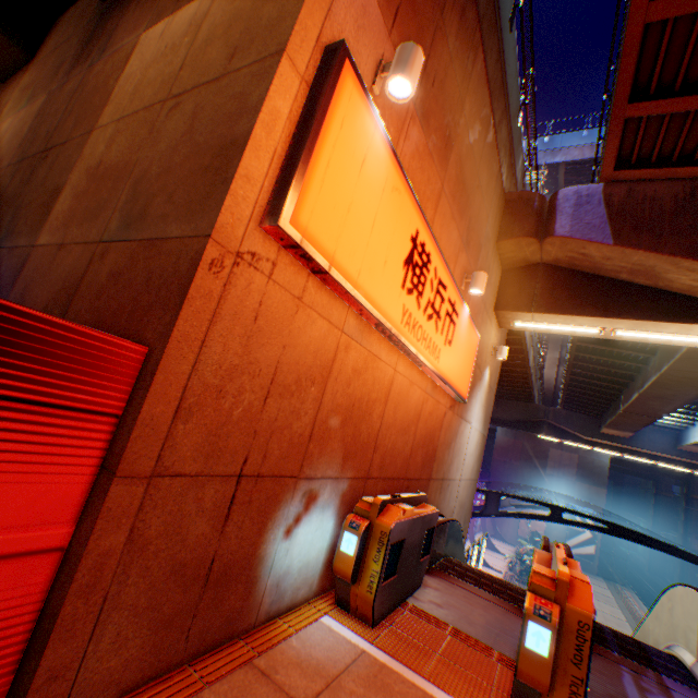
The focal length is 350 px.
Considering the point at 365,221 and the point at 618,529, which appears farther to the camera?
the point at 618,529

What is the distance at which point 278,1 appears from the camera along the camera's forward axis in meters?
2.82

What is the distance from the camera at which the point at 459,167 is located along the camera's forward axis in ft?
19.8

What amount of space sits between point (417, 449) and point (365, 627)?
2976mm

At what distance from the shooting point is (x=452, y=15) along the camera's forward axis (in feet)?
16.1

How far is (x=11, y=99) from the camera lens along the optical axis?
7715mm

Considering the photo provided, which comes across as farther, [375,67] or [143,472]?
[375,67]

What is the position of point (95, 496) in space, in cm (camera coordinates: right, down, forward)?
(-141, 82, 194)

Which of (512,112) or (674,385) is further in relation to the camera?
(674,385)

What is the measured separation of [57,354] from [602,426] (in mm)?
38156

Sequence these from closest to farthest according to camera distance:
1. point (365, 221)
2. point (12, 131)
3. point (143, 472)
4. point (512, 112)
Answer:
1. point (143, 472)
2. point (365, 221)
3. point (12, 131)
4. point (512, 112)

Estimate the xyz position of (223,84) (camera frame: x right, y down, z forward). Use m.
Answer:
(-1.02, -2.14, 2.83)

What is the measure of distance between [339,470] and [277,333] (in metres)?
1.94

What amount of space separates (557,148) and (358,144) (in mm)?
30932

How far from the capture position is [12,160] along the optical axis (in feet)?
18.6

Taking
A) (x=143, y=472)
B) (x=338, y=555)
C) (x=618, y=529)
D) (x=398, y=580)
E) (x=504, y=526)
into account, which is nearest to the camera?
(x=143, y=472)

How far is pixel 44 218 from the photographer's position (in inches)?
155

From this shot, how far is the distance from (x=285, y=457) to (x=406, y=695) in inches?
82.7

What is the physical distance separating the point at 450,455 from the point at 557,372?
49603mm

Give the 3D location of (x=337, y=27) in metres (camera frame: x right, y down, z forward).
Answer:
(-0.10, -2.70, 2.93)

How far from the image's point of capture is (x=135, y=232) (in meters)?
2.73

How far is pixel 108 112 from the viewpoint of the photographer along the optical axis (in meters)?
4.04

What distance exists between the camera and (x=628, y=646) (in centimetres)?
499
